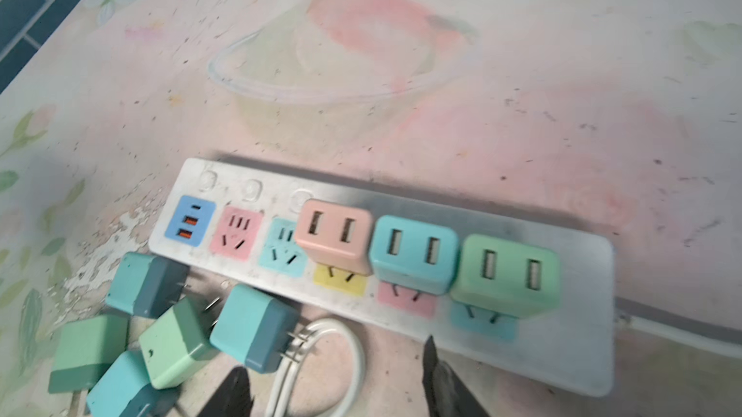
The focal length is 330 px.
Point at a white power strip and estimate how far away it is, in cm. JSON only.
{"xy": [555, 346], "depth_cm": 16.7}
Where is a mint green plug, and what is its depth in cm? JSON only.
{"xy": [507, 282], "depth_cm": 14.2}
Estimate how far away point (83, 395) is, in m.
0.25
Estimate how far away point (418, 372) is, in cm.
20.4
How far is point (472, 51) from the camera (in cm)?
29.1
